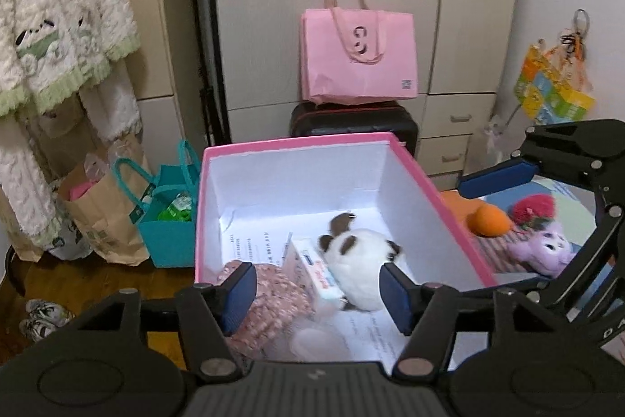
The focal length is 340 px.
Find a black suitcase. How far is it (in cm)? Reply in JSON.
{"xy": [379, 117], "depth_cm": 92.9}
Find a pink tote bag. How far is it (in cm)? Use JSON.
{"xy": [356, 56], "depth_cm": 87.0}
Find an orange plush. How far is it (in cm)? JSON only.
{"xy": [489, 220], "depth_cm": 38.0}
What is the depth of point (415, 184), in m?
0.323
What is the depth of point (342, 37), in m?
0.855
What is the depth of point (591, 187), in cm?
14.2
